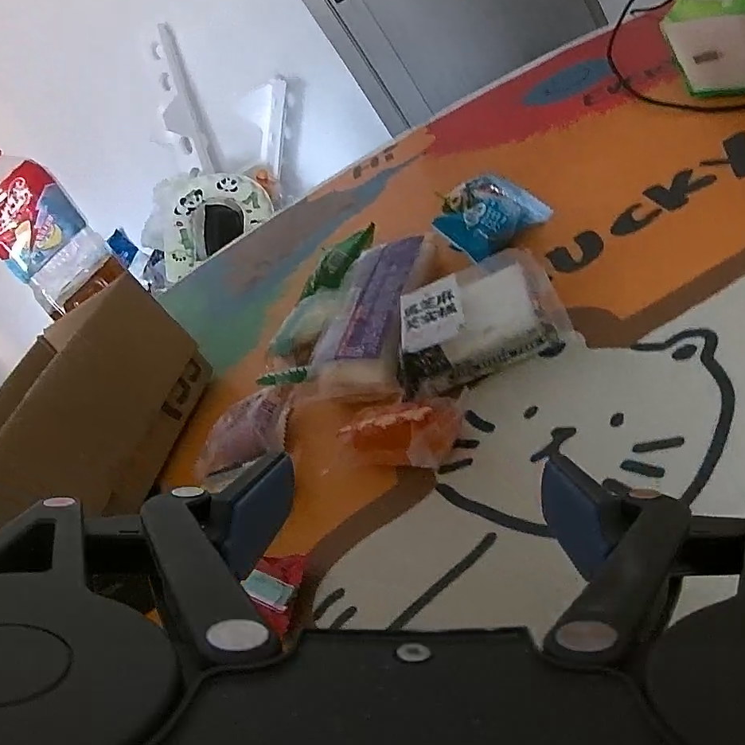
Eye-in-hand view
depth check: the cardboard box at (89,414) vs the orange-red snack packet at (407,431), which is farther
Answer:
cardboard box
How long is the orange-red snack packet at (407,431) at its longest point in cm?
Answer:
5.1
